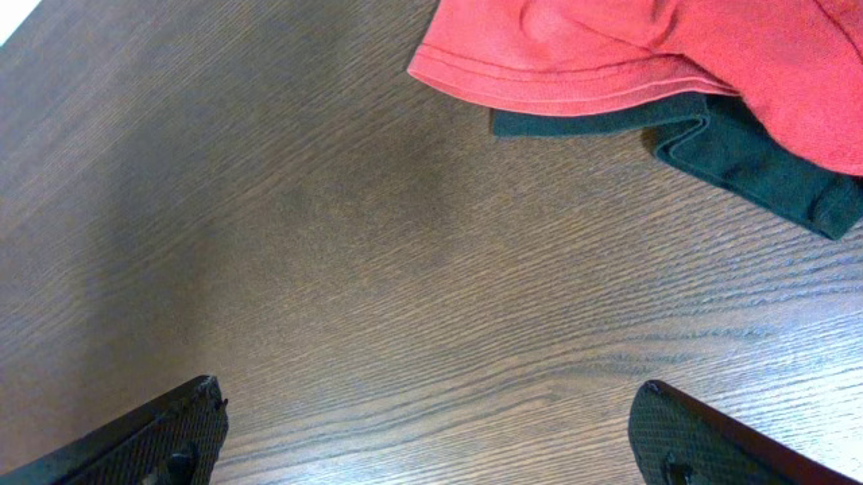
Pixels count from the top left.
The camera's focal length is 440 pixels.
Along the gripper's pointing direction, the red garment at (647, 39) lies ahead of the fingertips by 0.135 m.
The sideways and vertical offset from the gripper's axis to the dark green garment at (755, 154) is 0.137 m to the right and 0.029 m up.
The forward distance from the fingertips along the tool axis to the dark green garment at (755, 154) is 0.109 m.
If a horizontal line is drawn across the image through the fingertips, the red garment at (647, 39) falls above it.
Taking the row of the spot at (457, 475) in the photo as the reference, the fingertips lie above it.
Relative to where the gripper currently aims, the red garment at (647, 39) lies 0.094 m to the right and 0.072 m up.
